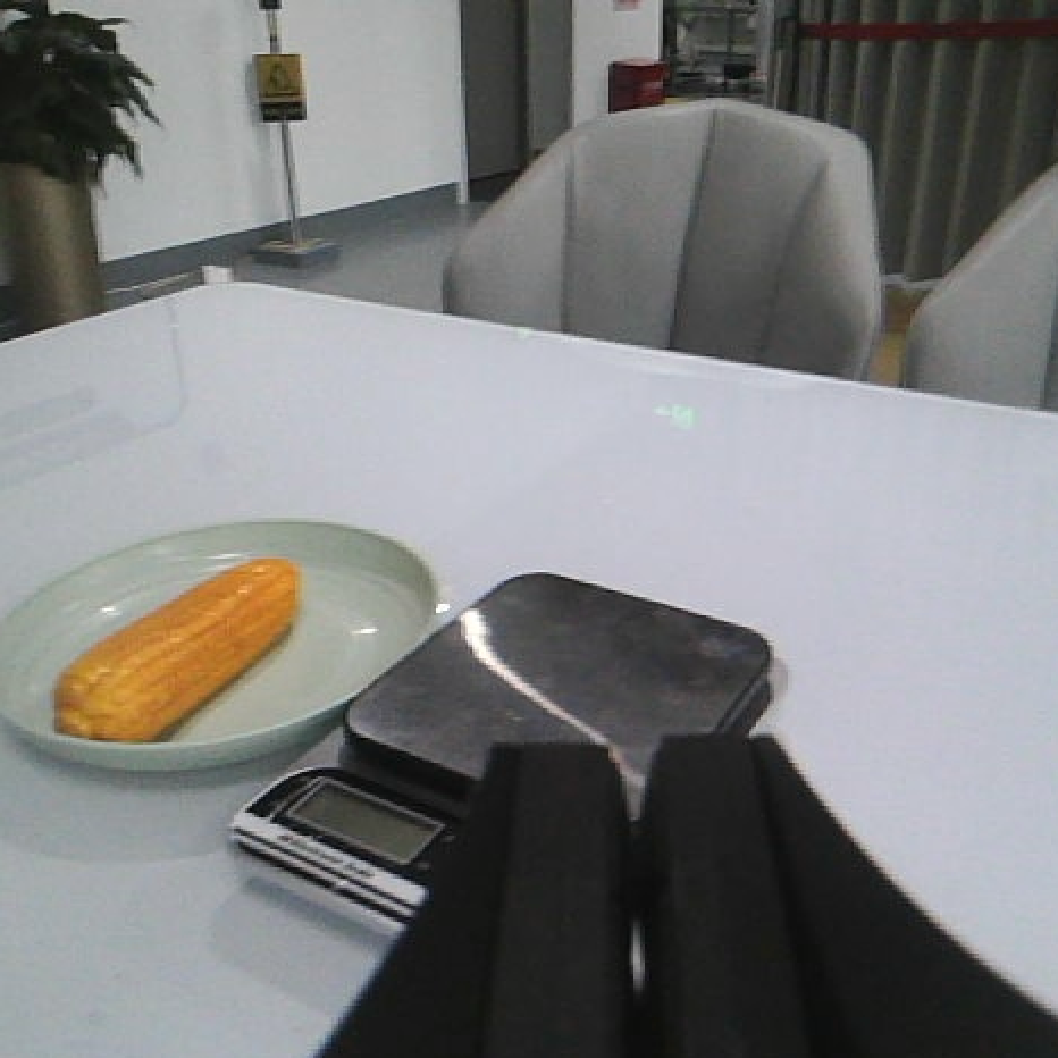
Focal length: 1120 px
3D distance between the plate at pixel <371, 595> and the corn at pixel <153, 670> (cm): 13
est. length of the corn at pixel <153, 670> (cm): 12
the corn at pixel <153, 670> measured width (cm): 4
